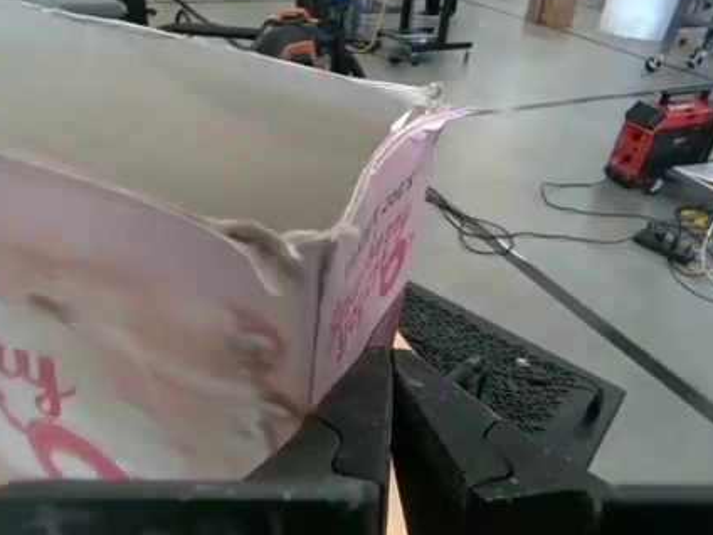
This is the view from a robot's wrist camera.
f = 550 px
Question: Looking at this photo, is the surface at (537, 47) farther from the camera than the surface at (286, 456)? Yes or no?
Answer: Yes

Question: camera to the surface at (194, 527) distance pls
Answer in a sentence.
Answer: Its depth is about 0.03 m.

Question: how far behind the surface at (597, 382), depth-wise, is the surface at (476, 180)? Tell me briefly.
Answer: Just about 2.04 m.

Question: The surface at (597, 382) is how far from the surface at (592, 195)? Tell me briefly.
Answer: Best guess: 2.27 m.

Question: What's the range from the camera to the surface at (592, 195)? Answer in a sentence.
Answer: The depth is 2.83 m.

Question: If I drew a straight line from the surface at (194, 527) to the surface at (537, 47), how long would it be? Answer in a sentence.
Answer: The distance is about 5.83 m.

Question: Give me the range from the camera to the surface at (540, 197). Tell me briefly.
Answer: Roughly 2.76 m from the viewpoint.

